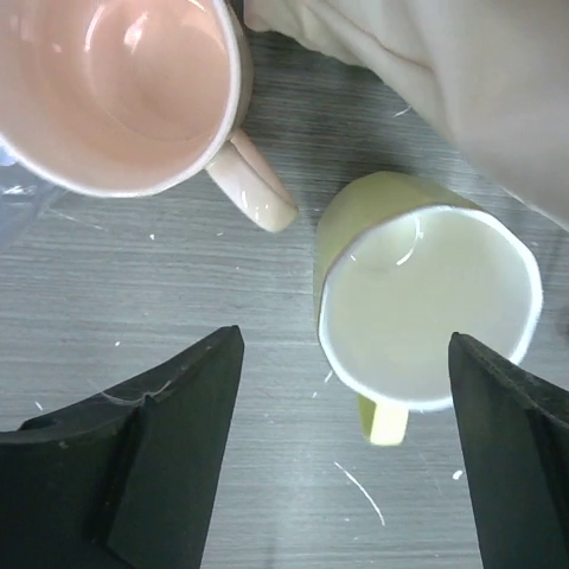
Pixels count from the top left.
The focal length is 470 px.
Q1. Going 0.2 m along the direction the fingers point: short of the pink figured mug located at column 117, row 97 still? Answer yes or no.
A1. no

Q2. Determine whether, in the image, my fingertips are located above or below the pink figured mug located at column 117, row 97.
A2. below

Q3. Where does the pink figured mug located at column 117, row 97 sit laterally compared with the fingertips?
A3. 0.111 m left

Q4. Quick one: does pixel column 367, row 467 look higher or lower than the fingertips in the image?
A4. lower

